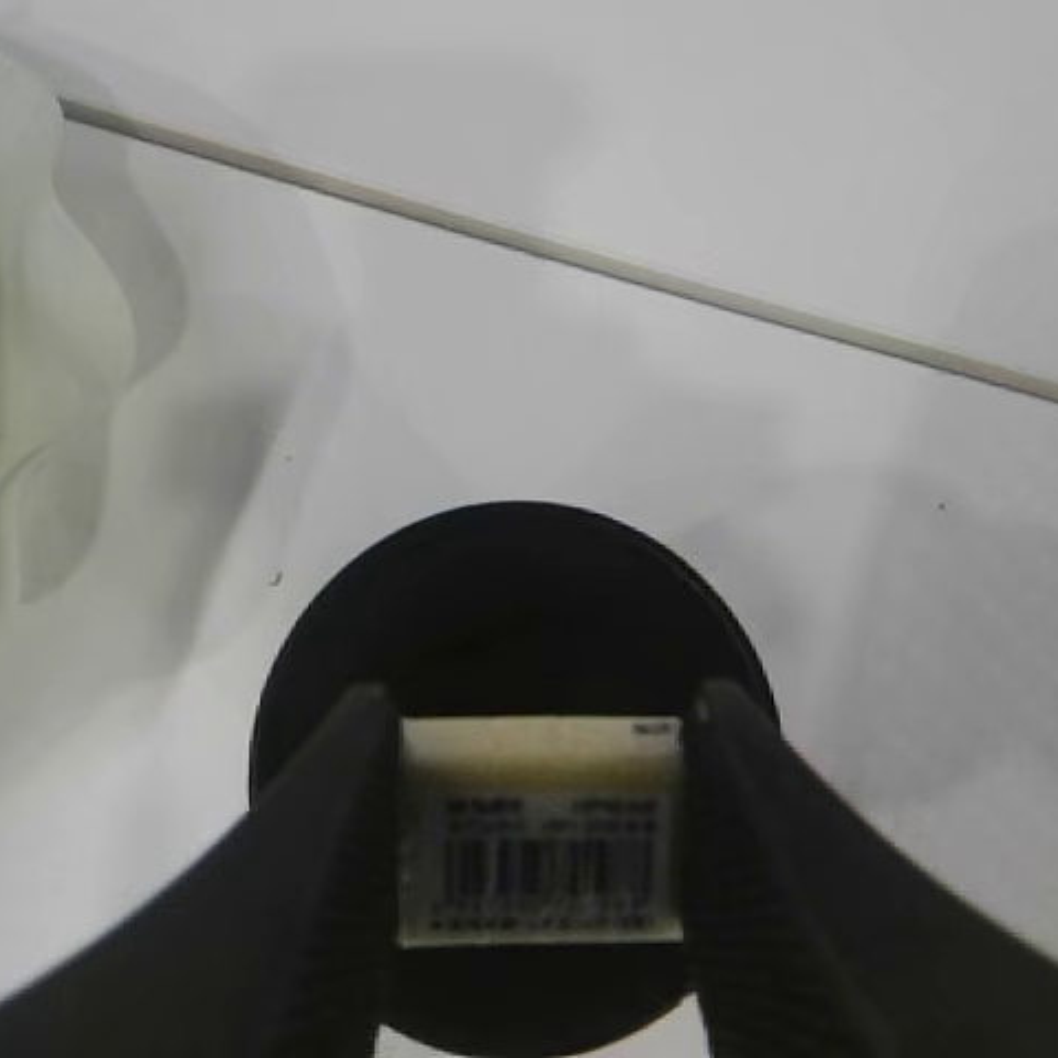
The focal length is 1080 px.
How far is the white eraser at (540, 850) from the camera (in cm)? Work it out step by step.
Actual size ≈ 2.3 cm
Edges: (540, 717), (540, 944)
Size in the image = 944 − 717 = 227 px
Depth = focal length × actual size ÷ size in the image = 1080 × 2.3 ÷ 227 = 10.9 cm
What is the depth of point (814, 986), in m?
0.07
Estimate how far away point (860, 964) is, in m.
0.07
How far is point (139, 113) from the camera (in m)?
0.33
